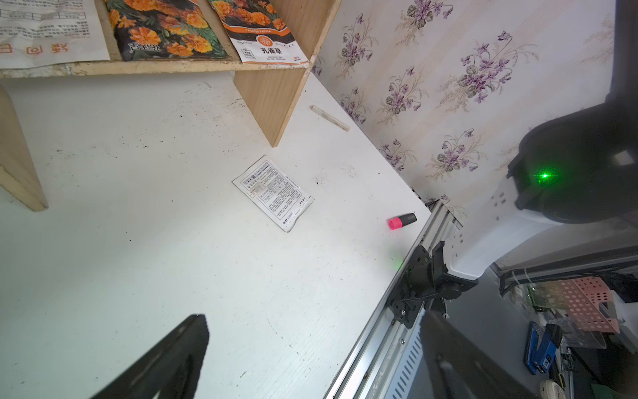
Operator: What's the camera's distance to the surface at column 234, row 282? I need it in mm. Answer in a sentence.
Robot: From the lens, the surface at column 234, row 282 is about 372mm away.
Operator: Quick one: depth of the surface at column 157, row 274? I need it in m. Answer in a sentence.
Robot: The surface at column 157, row 274 is at a depth of 0.332m.
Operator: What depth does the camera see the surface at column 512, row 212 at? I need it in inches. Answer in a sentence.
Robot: In this image, the depth of the surface at column 512, row 212 is roughly 10.9in.
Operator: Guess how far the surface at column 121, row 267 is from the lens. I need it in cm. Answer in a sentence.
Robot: The distance between the lens and the surface at column 121, row 267 is 31.7cm.
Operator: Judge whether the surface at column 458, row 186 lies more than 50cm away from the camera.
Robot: yes
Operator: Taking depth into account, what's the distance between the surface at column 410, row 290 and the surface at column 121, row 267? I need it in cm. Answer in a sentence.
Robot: The direct distance between the surface at column 410, row 290 and the surface at column 121, row 267 works out to 53.7cm.
